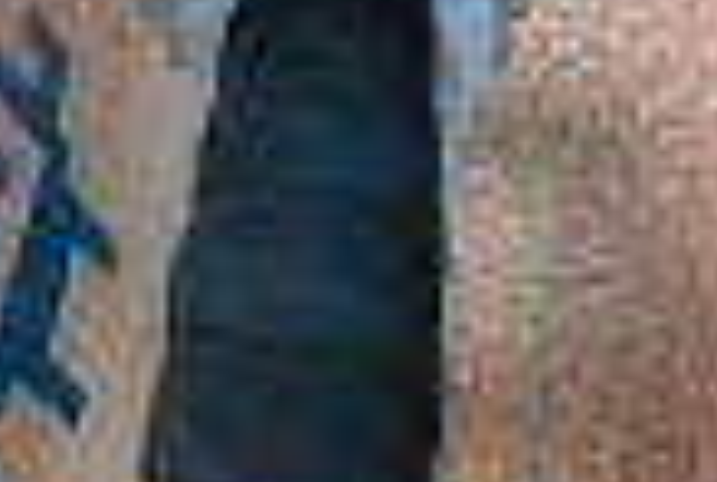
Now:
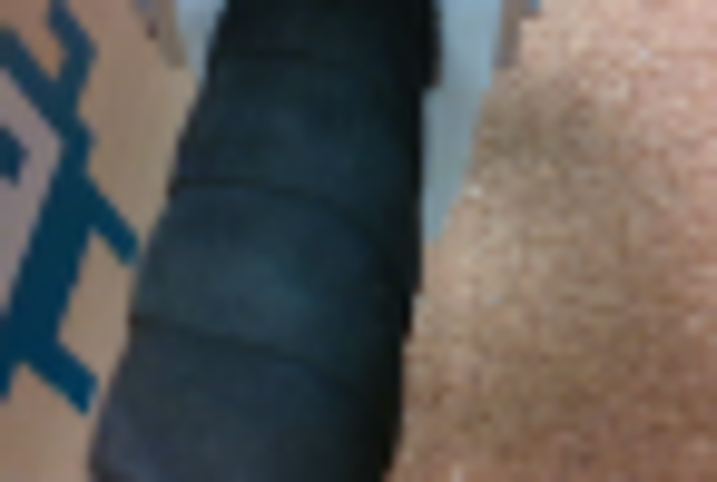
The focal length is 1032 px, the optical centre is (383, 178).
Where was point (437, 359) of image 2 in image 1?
out of view
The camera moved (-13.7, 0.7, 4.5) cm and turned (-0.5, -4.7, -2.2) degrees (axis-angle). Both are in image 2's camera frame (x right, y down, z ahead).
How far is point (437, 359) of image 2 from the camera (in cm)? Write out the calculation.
In image 1: out of view, so can't triangulate
Depth by eye: about 26.6 cm
